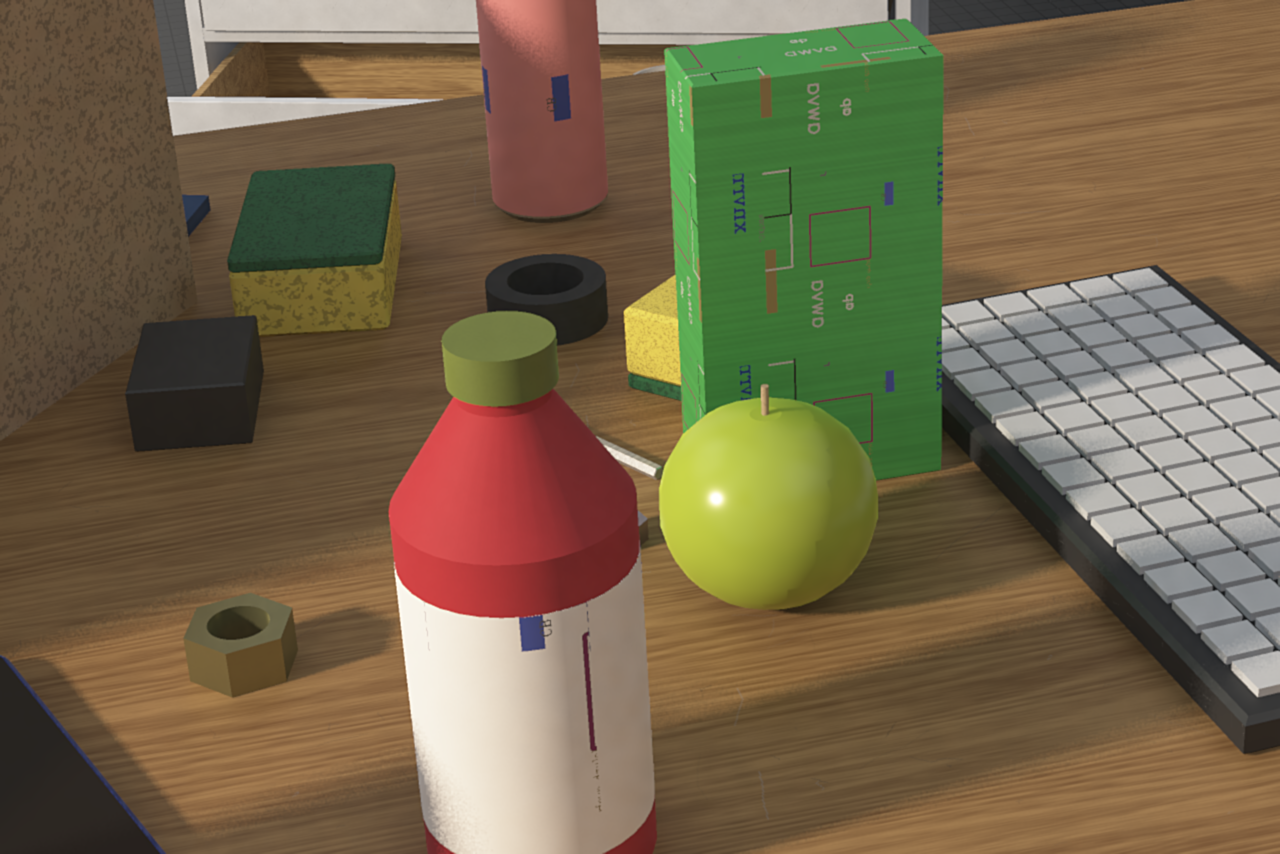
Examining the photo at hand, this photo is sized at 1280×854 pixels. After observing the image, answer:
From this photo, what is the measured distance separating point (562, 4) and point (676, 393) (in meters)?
0.21

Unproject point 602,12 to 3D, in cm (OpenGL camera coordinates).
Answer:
(-3.5, 39.1, -237.2)

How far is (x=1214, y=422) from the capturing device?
90.5cm

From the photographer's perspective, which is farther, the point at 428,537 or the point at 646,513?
the point at 646,513

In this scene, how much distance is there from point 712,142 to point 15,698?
11.42 inches

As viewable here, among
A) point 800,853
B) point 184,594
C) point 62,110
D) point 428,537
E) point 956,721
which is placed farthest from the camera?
point 62,110

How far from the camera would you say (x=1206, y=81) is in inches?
49.28

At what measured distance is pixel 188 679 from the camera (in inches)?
32.36

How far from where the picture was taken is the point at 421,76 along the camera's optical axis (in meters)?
2.58

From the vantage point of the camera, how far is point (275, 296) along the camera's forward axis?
103.7 cm

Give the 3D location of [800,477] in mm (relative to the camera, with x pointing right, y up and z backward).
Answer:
(51, -16, -803)

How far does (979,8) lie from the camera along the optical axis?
10.969 ft

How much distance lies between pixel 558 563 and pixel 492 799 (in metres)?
0.08

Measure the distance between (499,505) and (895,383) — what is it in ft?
0.90

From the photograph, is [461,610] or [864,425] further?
[864,425]

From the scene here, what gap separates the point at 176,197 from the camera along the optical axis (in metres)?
1.05

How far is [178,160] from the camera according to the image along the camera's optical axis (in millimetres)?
1229
